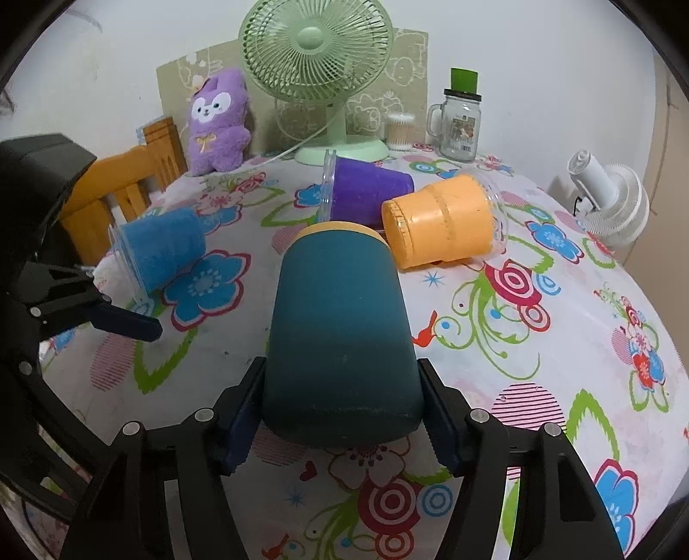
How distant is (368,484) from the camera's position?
0.326 feet

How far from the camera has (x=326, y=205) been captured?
0.669ft

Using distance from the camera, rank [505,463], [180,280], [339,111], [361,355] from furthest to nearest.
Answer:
[339,111], [180,280], [361,355], [505,463]

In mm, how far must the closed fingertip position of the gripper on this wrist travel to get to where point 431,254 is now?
103

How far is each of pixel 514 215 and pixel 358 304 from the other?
29.0cm

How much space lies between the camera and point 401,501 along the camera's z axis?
9.2cm

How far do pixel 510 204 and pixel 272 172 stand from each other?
36.9 centimetres

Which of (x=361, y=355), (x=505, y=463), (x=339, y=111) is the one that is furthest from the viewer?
(x=339, y=111)

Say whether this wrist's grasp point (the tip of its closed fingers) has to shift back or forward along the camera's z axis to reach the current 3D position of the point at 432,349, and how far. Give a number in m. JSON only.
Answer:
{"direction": "forward", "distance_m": 0.022}

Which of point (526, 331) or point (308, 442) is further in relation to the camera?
point (526, 331)

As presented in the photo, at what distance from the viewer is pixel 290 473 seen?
10.4 centimetres

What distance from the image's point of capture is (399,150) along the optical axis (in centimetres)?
46.8

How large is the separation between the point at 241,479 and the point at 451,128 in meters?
0.547

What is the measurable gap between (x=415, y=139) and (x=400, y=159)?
167 mm

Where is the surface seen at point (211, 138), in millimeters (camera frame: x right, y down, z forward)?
(-246, -294, 390)

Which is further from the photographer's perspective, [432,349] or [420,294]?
[420,294]

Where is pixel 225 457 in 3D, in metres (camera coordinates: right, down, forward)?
(-0.035, 0.048, 0.062)

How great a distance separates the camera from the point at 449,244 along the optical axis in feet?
0.565

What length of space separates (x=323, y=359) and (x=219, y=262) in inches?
7.15

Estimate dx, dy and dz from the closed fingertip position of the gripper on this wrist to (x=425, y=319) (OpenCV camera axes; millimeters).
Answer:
(54, -20, 39)

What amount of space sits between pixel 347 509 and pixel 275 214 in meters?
0.277

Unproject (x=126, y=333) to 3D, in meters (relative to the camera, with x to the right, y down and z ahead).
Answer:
(-0.146, 0.026, 0.134)

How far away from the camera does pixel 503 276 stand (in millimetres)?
193

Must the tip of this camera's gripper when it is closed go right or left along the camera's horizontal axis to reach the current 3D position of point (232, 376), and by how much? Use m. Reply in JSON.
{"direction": "left", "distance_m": 0.067}

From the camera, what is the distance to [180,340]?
16.3 cm

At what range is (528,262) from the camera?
0.205 meters

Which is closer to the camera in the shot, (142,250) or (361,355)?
(361,355)
